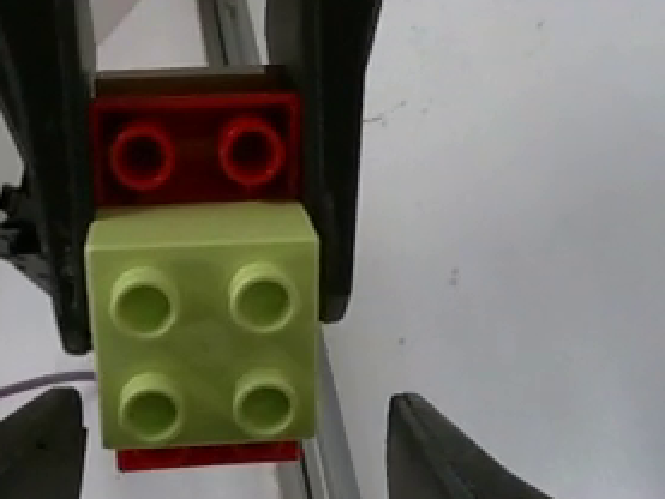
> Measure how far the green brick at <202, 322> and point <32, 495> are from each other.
It comes to 3.2 cm.
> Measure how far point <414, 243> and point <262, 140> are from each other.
It comes to 33.9 cm.
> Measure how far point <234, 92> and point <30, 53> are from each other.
It comes to 3.0 cm.
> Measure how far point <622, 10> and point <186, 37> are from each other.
It comes to 36.7 cm.
